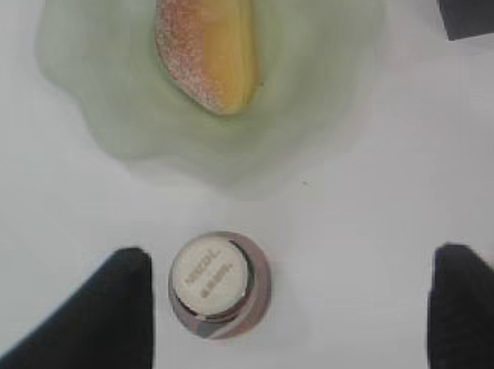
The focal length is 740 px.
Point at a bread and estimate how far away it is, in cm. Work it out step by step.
Pixel: (203, 18)
Edges: (155, 33), (251, 25)
Apparent size = √((251 - 155)² + (33 - 25)²) = 96 px
True size ≈ 6.1 cm
Depth = focal length · true size / apparent size = 740 · 6.1 / 96 = 47.0 cm
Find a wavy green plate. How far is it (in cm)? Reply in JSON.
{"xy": [317, 0], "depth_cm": 51.6}
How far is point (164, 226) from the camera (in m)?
0.49
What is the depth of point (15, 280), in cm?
47.7
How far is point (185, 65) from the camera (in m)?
0.46
